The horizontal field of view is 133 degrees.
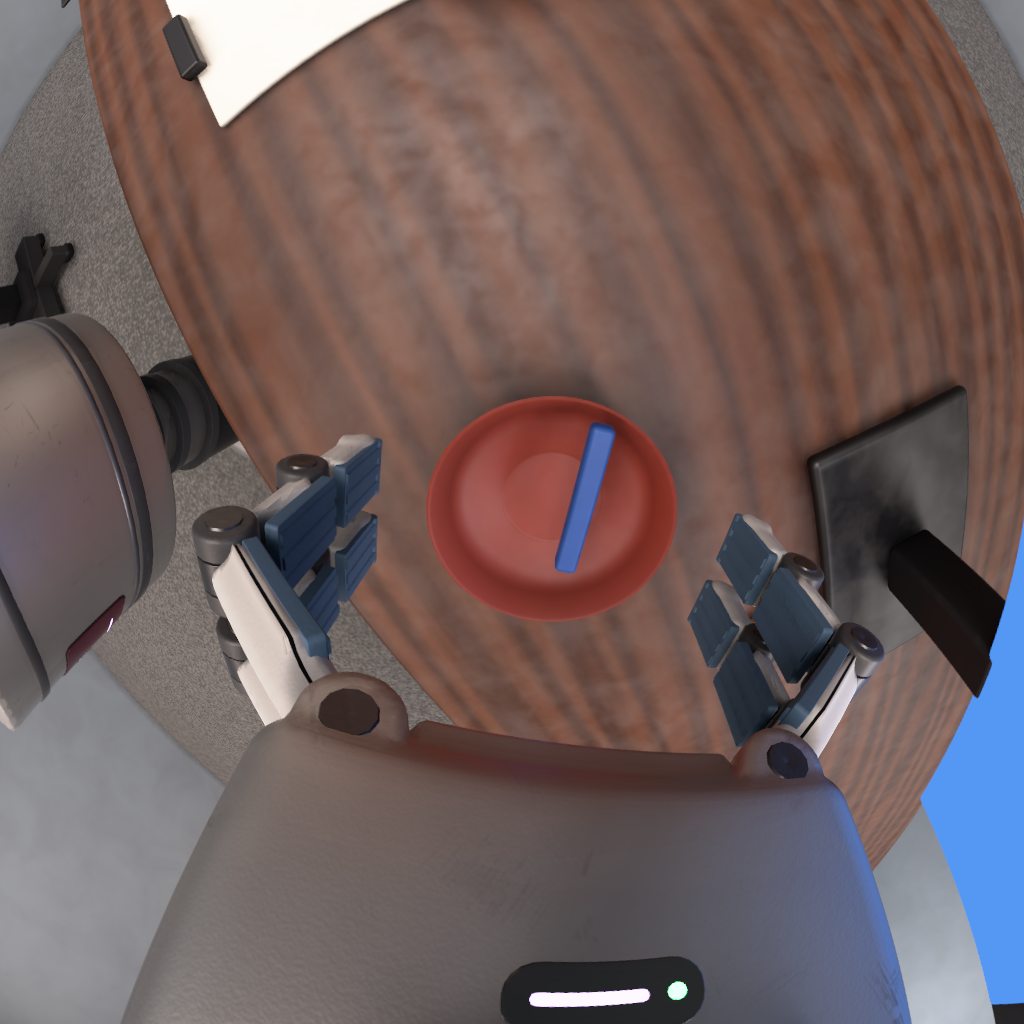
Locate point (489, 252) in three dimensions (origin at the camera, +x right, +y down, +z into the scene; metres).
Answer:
(-0.016, -0.186, 0.279)

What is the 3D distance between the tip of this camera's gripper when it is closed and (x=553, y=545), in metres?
0.225

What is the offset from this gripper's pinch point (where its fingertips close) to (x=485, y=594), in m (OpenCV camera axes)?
(-0.035, 0.058, 0.206)

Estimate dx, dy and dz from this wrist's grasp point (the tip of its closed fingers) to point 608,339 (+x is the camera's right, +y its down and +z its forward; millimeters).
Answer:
(57, -135, 153)

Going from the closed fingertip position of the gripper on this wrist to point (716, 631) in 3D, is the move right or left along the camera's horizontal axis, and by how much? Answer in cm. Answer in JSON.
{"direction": "right", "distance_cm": 5.6}

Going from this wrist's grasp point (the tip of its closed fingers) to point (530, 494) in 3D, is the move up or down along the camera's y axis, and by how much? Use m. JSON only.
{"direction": "up", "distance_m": 0.023}

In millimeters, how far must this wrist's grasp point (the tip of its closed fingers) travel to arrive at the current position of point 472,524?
216

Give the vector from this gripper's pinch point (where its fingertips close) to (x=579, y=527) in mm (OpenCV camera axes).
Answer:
(32, 2, 148)

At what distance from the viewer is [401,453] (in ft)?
1.162

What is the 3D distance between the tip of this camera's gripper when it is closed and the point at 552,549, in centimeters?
22.6

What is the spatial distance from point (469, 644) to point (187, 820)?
3.379 m

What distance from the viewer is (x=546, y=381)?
1.049 ft

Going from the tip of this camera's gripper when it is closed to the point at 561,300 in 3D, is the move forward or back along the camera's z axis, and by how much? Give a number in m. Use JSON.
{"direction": "forward", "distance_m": 0.144}

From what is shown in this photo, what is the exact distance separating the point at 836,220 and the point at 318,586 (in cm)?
42.1

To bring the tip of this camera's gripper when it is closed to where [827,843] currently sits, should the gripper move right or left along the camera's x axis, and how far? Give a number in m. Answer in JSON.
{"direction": "right", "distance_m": 0.027}

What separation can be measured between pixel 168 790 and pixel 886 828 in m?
3.860

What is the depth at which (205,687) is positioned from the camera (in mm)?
1790

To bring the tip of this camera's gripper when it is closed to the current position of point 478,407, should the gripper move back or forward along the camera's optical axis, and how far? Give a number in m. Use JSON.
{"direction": "forward", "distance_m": 0.185}

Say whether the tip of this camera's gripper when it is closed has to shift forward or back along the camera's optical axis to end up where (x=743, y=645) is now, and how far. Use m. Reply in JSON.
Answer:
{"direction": "back", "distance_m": 0.029}

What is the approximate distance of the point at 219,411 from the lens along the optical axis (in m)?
0.500
